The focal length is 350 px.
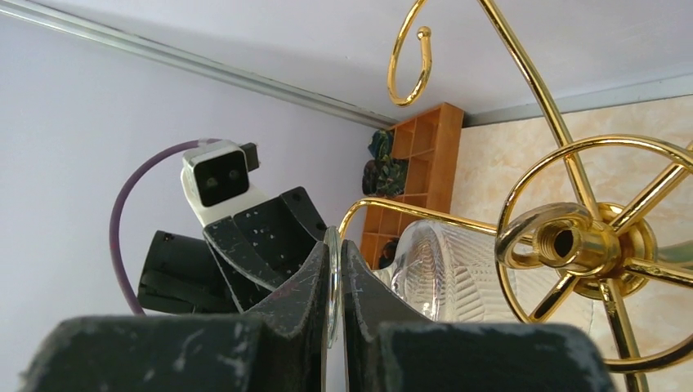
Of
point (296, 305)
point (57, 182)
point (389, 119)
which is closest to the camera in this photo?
point (296, 305)

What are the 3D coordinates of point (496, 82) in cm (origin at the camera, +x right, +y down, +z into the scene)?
(22.3, -17.2, 52.2)

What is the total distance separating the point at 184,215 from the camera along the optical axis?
75.3 centimetres

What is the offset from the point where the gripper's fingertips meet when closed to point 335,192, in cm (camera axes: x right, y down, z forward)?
(-2.3, -3.5, 71.3)

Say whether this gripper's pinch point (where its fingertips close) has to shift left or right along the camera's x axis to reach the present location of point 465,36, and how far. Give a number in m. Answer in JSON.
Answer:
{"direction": "right", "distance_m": 0.146}

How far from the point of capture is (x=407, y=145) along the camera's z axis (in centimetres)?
75.5

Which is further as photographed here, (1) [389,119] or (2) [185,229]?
(1) [389,119]

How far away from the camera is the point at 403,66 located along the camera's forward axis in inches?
21.66

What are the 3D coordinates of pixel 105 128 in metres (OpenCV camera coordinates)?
(-0.476, -0.137, 0.689)

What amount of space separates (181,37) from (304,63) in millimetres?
227

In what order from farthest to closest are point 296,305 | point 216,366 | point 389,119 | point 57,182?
1. point 389,119
2. point 57,182
3. point 296,305
4. point 216,366

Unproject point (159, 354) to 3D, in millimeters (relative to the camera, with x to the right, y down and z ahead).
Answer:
(-17, 14, 31)

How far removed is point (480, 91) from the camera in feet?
1.86

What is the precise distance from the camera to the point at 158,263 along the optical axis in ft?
0.97

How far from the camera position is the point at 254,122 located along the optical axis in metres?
0.78

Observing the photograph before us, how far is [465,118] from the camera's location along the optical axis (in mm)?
686

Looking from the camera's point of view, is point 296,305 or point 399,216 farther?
point 399,216

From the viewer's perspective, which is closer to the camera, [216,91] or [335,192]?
[216,91]

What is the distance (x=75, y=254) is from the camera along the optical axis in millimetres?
692

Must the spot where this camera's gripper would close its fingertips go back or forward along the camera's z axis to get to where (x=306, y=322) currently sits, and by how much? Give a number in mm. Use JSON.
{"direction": "back", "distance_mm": 80}

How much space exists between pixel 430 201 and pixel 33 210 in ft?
2.45

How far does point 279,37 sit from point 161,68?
0.32 meters

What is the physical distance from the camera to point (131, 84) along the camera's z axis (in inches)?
27.40

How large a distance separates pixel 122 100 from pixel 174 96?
0.10 metres

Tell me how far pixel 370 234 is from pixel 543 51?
0.52 m

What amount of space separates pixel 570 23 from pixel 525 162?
209 millimetres

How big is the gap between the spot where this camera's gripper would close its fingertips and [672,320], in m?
0.36
